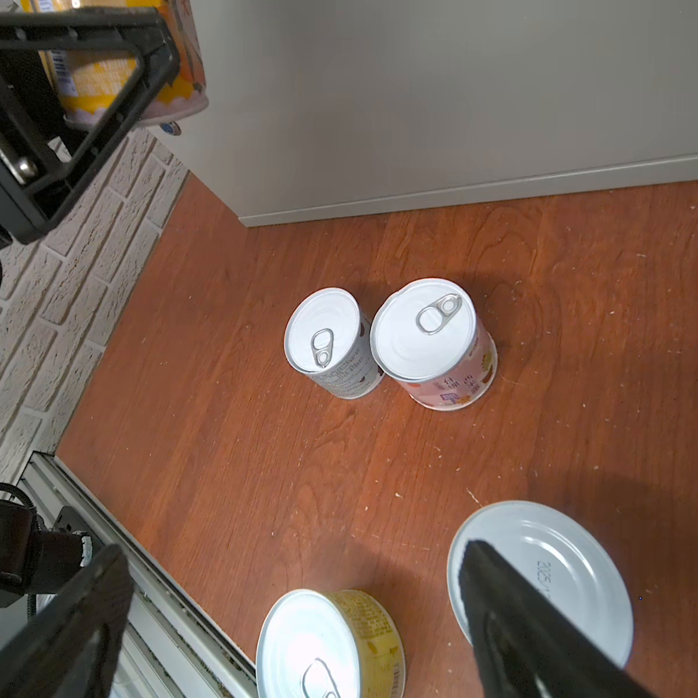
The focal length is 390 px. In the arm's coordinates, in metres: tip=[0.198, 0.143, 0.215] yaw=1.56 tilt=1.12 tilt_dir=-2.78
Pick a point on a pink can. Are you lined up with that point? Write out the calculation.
Pink can: pixel (430, 338)
Where the gripper would land, going straight down: (495, 576)
Error right in the image ≈ 0.004 m
Error up in the image ≈ 0.132 m
Image right, in the arm's axes = (cos(yaw), sin(yaw)) = (cos(1.56), sin(1.56)) = (0.011, 1.000)
Image up, in the arm's axes = (-sin(yaw), cos(yaw)) = (-1.000, 0.011)
Move = error right · image right + error up · image up = 0.004 · (0.011, 1.000) + 0.132 · (-1.000, 0.011) = (-0.132, 0.005) m
Target = tip + move = (0.198, 0.143) + (-0.132, 0.005) = (0.066, 0.148) m
Distance to move = √((-0.132)² + 0.005²) = 0.132 m
Lined up (within 0.02 m)? 0.132 ≥ 0.02, so no
